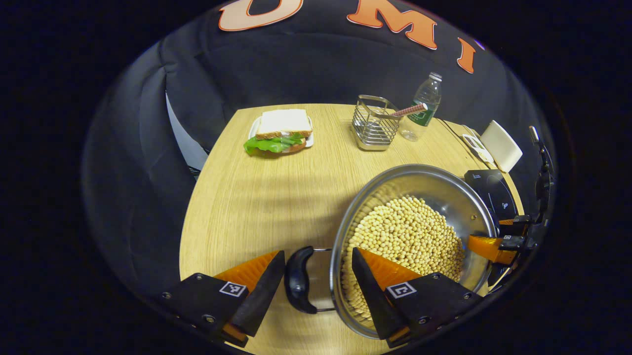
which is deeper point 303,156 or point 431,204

point 303,156

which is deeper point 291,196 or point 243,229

point 291,196

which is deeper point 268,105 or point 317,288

point 268,105

